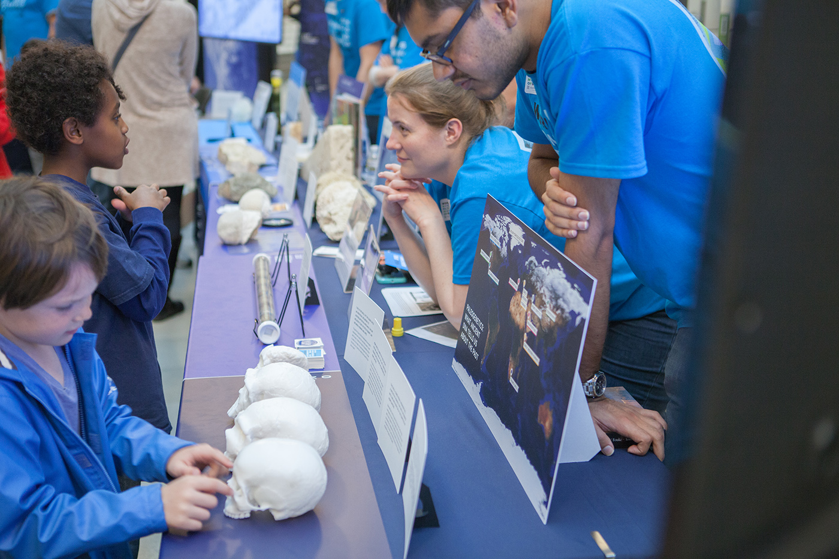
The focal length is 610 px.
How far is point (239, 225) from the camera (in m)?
2.340
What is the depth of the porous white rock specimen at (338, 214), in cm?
249.8
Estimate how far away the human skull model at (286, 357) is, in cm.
130.2
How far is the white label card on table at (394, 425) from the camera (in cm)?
106.3
